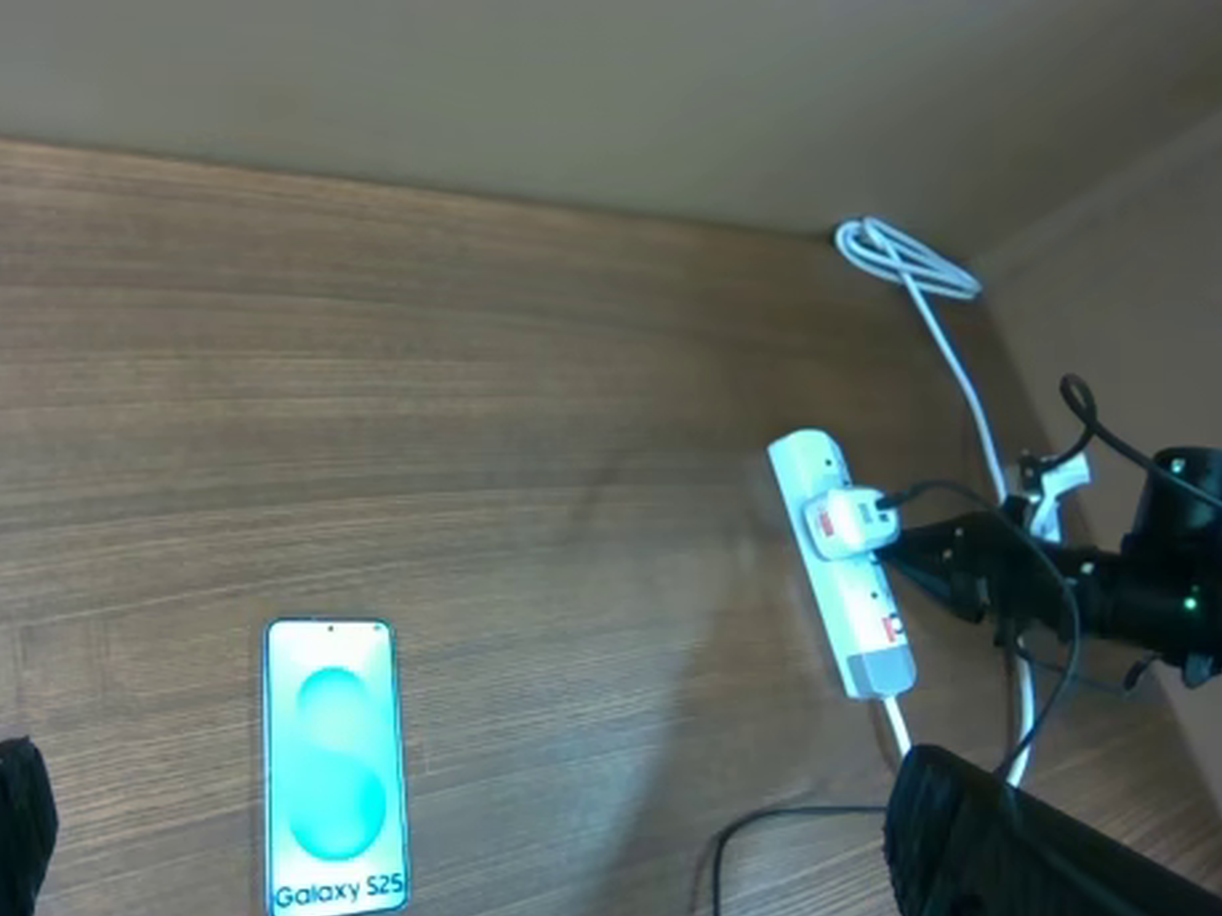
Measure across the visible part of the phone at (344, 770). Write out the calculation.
Actual size ≈ 7.0 cm
Edge pixels: (263, 772), (402, 769)
Size in pixels = √((402 - 263)² + (772 - 769)²) = 139 px
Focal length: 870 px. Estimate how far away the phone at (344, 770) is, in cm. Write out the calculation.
Depth = focal length × actual size / size in pixels = 870 × 7.0 / 139 = 43.8 cm
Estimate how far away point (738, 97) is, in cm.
60.3
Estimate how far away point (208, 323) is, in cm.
50.1
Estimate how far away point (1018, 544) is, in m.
0.567
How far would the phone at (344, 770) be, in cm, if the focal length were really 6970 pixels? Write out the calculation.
Depth = focal length × actual size / size in pixels = 6970 × 7.0 / 139 = 351.0 cm
